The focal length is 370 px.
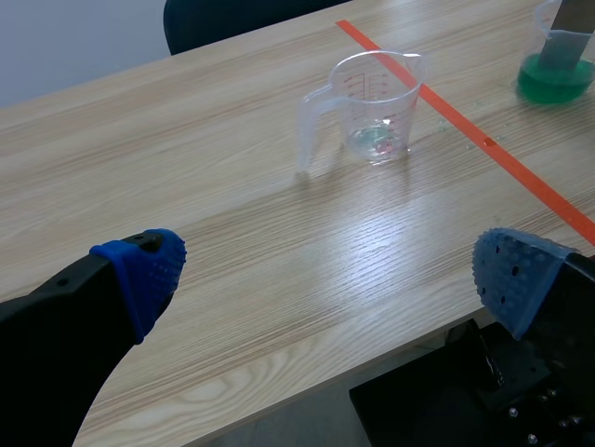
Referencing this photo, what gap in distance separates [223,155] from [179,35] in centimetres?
32.6

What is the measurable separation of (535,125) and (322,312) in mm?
330

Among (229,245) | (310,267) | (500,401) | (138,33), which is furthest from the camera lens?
(138,33)

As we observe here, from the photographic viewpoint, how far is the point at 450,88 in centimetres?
47.4

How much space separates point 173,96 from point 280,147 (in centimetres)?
21.8

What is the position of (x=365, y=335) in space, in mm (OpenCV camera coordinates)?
(52, 83, 290)

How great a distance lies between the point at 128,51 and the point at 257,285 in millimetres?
804

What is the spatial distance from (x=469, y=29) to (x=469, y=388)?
0.525 m

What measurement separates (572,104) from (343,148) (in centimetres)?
27.5

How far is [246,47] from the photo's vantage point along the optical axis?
60.7 centimetres

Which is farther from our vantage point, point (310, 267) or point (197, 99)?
point (197, 99)

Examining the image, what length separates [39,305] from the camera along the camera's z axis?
2.55 inches

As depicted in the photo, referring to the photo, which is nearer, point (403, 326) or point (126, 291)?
point (126, 291)

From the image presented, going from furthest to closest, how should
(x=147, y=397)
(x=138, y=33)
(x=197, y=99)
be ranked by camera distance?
(x=138, y=33), (x=197, y=99), (x=147, y=397)

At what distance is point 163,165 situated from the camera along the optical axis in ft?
1.465

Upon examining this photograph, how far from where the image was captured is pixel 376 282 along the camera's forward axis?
31.7cm

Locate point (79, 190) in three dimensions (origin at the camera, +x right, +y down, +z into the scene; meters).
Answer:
(-0.266, -0.048, 0.436)

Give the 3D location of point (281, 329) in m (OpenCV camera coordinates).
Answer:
(-0.016, 0.081, 0.301)

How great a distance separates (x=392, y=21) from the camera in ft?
1.983

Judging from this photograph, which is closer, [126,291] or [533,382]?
[126,291]

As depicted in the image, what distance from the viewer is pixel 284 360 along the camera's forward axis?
0.285 m

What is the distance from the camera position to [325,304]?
0.310m

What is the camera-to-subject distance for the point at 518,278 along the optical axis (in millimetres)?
90
